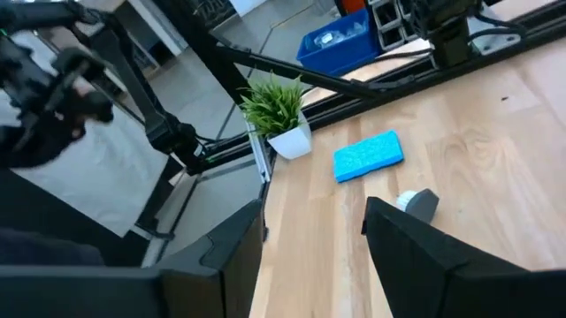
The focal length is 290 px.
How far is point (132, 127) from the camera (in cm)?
237.0
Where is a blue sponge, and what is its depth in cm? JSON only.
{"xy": [376, 153], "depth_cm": 43.0}
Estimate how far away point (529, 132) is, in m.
0.338
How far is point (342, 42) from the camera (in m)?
1.952
